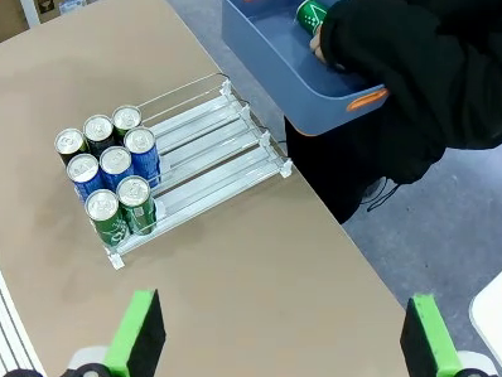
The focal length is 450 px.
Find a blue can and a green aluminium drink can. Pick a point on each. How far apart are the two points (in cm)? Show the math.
Blue can: pixel (83, 173), depth ~ 67.2 cm
Green aluminium drink can: pixel (104, 211), depth ~ 65.2 cm
Gap across the image ~ 7.1 cm
Depth gap = 67.2 - 65.2 = 2.0 cm
Distance = sqrt(gap across the image**2 + depth gap**2) = sqrt(7.1**2 + 2.0**2) = 7.4 cm
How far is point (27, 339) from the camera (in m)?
0.78
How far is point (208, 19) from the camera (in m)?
2.25
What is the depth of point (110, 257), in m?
0.74
